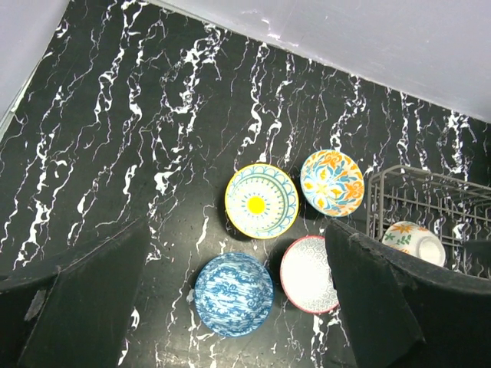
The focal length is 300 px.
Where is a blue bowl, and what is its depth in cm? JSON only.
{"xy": [234, 285], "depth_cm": 48.5}
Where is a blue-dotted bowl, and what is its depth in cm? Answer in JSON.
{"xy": [261, 195], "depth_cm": 53.0}
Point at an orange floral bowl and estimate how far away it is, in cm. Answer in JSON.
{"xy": [331, 178], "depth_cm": 56.9}
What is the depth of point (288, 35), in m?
0.620
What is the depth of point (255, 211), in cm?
52.4
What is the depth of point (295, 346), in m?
0.492
